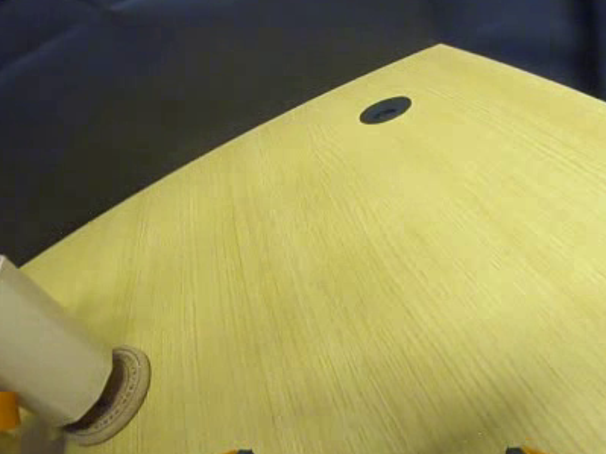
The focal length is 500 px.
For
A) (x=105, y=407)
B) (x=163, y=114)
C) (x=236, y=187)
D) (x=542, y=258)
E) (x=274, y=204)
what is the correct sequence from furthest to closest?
(x=163, y=114) → (x=236, y=187) → (x=274, y=204) → (x=105, y=407) → (x=542, y=258)

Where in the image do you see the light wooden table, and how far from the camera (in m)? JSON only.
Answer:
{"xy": [538, 295], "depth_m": 0.219}

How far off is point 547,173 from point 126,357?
1.070 feet

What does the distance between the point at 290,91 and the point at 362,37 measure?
115 millimetres

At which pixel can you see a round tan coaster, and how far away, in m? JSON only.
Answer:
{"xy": [125, 389], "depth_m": 0.299}

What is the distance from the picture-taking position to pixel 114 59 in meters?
0.48

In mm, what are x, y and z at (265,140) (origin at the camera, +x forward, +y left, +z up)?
(544, 44, 111)

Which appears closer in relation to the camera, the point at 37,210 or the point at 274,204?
the point at 274,204

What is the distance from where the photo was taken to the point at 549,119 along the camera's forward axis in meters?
0.34

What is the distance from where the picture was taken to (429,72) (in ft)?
1.67

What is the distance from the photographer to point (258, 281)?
335 millimetres

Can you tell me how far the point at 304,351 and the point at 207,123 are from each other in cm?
39.4

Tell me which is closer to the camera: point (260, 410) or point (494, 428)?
point (494, 428)

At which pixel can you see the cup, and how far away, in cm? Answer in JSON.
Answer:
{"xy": [29, 348], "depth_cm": 24.2}

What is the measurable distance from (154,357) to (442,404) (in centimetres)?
20.7

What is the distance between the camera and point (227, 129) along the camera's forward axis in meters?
0.58

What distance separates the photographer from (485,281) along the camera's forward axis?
0.797ft

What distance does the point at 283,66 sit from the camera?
545mm

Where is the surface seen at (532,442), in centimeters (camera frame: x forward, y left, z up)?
(16.0, -8.9, -9.7)

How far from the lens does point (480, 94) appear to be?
41.7cm
